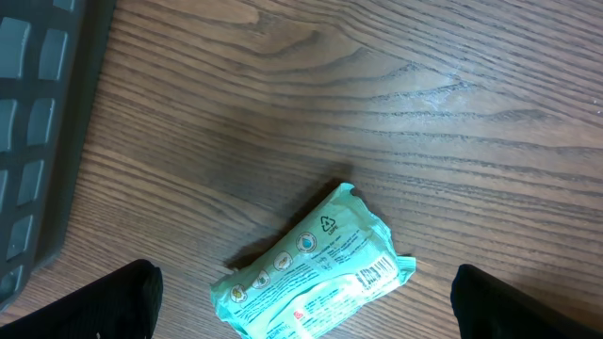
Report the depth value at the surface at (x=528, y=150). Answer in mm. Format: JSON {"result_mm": 191}
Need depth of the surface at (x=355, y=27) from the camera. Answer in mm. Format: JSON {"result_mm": 187}
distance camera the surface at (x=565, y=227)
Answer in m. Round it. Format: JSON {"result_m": 0.20}
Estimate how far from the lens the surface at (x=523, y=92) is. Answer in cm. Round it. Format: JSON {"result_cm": 18}
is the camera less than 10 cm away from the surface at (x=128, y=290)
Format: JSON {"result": true}
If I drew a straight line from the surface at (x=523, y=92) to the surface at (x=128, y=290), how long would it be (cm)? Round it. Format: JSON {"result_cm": 22}
